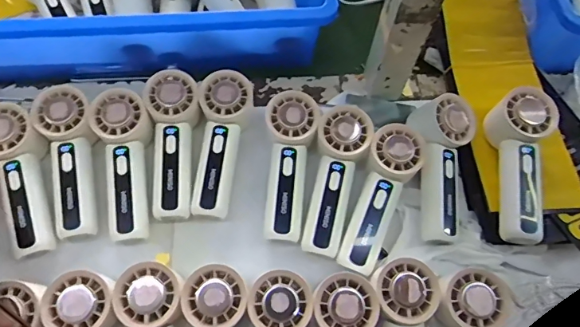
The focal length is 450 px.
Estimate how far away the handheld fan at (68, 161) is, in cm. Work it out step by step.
Edge pixels: (54, 86), (87, 235)
Physical size ≈ 15.4 cm
Apparent size = √((87 − 54)² + (235 − 86)²) = 153 px
Depth = focal length × physical size ÷ apparent size = 450 × 15.4 ÷ 153 = 45.3 cm
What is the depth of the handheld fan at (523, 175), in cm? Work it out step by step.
Edge pixels: (526, 85), (506, 242)
Physical size ≈ 16.6 cm
Apparent size = √((526 − 506)² + (242 − 85)²) = 158 px
Depth = focal length × physical size ÷ apparent size = 450 × 16.6 ÷ 158 = 47.3 cm
